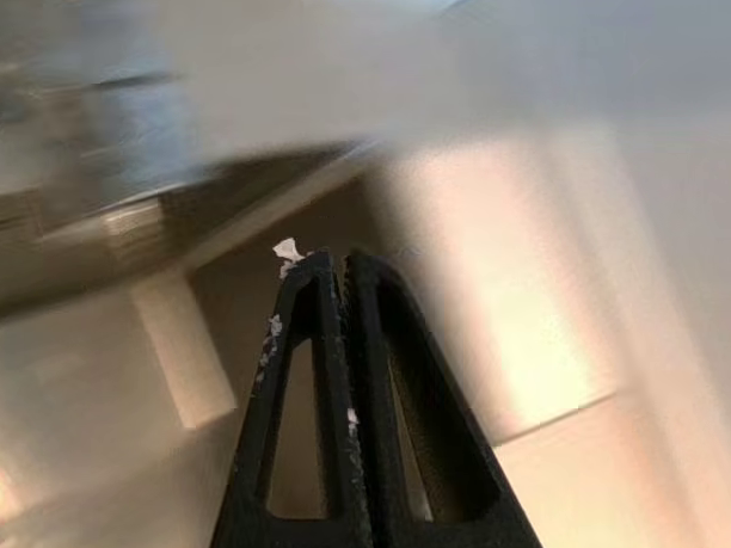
> Let me know whether the point at [462, 117] is farther from the camera than 1.3 metres. Write 1 for yes and 0 for no.
0
> Need depth of the point at [655, 53] from the camera. Use m. Roughly is fine. Use a full sentence.
The range from the camera to the point at [655, 53] is 0.55 metres.
> Is the gap between the camera and the point at [496, 63] smaller than 1 metre? Write 1 for yes and 0 for no.
1
> What is the distance between the camera and the point at [192, 342], in m? Roughly is fine. Use a full sentence.
Seen from the camera, the point at [192, 342] lies at a depth of 0.56 metres.
> How far does the point at [685, 110] lie from the point of view of this shot, in m? Roughly is fine. Use a full sentence.
The range from the camera to the point at [685, 110] is 0.55 metres.
> How distant is the point at [192, 342] from the point at [462, 117], in m? Roughly is fine. Use a full sentence.
The real-world distance between the point at [462, 117] and the point at [192, 342] is approximately 0.27 metres.
> camera to the point at [145, 400] distance pls
Use m. Roughly is fine. Use a full sentence.
The scene depth at the point at [145, 400] is 0.53 metres.
> Between the point at [685, 110] and the point at [655, 53], how far is it, in m? Roughly is fine. Use a full sentence.
A string stretched from the point at [655, 53] to the point at [685, 110] would measure 0.04 metres.
